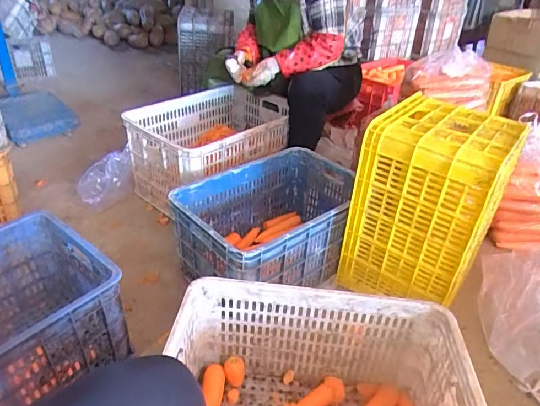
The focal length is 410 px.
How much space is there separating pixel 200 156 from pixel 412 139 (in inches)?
26.01

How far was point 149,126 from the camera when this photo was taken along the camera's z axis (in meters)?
1.65

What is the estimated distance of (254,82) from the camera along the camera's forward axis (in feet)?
5.56

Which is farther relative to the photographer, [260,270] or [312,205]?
[312,205]

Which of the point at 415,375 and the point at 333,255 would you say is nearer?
the point at 415,375

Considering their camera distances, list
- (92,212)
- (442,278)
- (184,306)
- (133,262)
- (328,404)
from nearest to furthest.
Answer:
(184,306), (328,404), (442,278), (133,262), (92,212)

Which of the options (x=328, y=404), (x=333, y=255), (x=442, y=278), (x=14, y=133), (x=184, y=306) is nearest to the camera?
(x=184, y=306)

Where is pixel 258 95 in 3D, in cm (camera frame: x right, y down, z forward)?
(-5.0, -47.8, 181.9)

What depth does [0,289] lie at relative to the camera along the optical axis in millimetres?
1018

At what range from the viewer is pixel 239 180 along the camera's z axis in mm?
1313

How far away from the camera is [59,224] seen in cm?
99.7

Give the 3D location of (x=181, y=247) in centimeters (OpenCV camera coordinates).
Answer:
(-25.9, 13.2, 120.0)

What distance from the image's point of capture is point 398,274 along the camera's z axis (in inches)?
42.97

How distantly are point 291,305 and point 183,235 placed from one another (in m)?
0.45

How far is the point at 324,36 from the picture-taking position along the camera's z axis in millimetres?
1546

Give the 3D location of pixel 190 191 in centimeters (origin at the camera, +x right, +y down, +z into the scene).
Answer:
(-23.7, -3.5, 122.7)

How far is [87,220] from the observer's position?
4.901ft

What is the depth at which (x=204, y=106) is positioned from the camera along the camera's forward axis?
183.1 centimetres

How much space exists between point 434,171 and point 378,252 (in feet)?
0.95

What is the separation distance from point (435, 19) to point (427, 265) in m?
1.81

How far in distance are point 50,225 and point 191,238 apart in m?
0.35

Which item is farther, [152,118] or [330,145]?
[330,145]

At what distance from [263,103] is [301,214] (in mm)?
606
